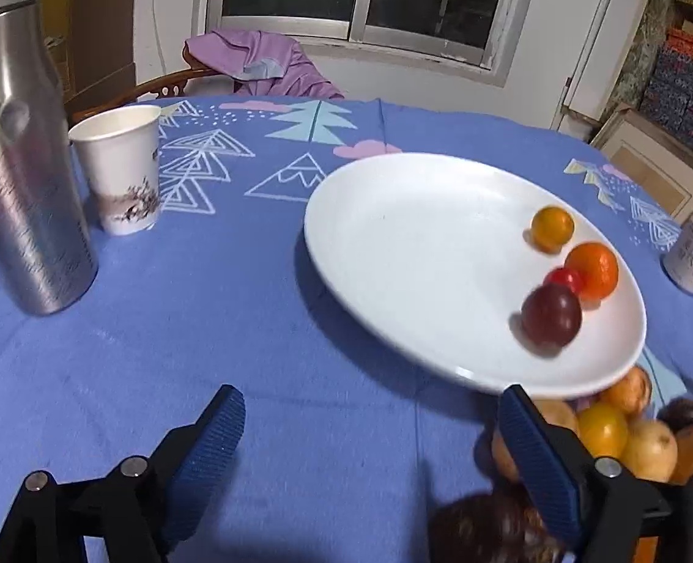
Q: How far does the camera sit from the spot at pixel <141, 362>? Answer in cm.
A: 18.0 centimetres
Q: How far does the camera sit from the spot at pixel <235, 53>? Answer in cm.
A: 87.7 centimetres
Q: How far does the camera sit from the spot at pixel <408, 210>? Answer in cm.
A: 30.8 centimetres
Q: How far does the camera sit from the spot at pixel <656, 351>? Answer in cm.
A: 23.4 centimetres
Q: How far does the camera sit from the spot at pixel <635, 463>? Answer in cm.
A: 13.7 centimetres
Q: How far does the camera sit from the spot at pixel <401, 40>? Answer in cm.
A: 121.2 centimetres
